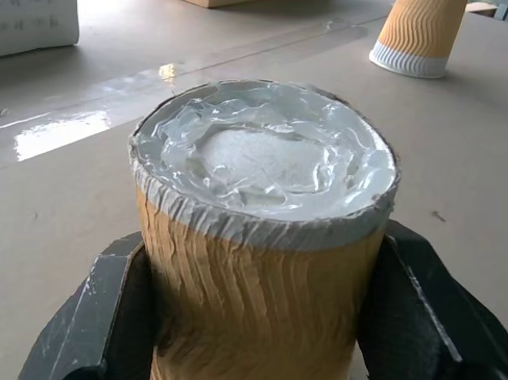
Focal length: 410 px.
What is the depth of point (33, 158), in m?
0.212
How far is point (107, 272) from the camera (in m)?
0.077
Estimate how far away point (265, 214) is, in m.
0.067
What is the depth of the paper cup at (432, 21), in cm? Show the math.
True span: about 5.9 cm
Endpoints: (392, 8), (457, 29)
Apparent span = sqrt((457 - 392)^2 + (29 - 8)^2) = 68 px
Distance from the camera = focal length * true span / apparent span = 410 * 5.9 / 68 = 35.6 cm
